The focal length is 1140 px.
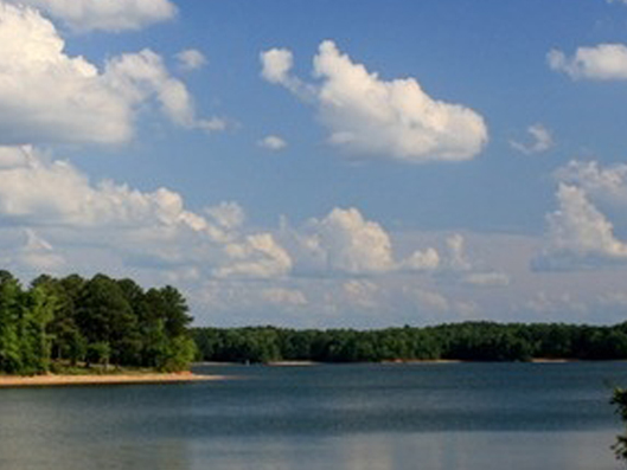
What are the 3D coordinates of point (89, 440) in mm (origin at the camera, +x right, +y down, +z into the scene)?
(-13391, 12330, 67807)

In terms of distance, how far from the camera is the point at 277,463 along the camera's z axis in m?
54.4

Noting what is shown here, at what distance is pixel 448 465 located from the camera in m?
52.5

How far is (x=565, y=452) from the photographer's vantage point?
191 ft

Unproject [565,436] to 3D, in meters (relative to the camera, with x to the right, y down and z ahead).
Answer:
(15.62, 12.46, 69.80)

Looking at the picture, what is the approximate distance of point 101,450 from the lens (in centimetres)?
6154

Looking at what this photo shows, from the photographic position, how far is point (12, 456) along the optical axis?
2264 inches

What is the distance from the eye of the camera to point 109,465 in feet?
175

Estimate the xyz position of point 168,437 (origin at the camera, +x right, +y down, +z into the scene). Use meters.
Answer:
(-9.23, 12.94, 72.37)

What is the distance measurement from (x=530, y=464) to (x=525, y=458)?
296cm

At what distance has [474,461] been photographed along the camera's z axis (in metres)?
54.7

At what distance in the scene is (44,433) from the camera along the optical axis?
239ft

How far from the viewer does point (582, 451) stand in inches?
2304
